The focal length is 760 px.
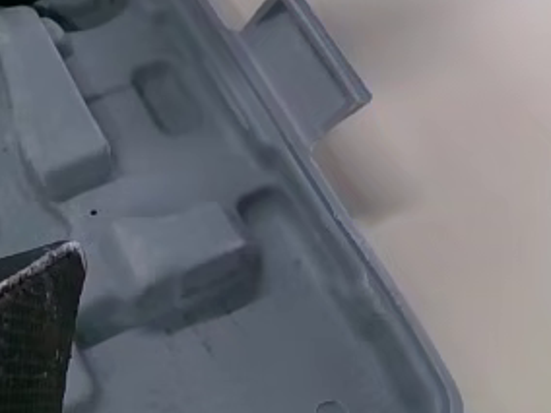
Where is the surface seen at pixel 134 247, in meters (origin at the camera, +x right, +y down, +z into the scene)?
(-0.033, 0.010, 0.182)

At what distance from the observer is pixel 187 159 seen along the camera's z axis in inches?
7.94

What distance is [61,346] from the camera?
0.308 feet

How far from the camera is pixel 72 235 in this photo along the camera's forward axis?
18.9 centimetres

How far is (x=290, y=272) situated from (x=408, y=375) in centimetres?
3.9

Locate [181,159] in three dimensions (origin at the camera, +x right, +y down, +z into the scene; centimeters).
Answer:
(-2.5, -1.2, 20.2)

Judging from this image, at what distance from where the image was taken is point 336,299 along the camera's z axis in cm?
18.9

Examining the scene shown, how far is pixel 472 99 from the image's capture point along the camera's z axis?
0.230 metres

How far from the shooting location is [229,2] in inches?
9.32

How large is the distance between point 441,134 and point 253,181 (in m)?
0.060

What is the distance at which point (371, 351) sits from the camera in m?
0.183

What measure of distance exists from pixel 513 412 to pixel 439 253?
0.145ft

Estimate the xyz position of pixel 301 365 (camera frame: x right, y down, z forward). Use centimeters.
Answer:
(0.6, 3.8, 18.2)

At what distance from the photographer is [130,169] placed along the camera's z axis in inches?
7.82

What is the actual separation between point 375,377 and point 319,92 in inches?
2.84

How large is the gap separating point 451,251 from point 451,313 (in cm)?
1.8

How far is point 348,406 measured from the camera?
0.178 m
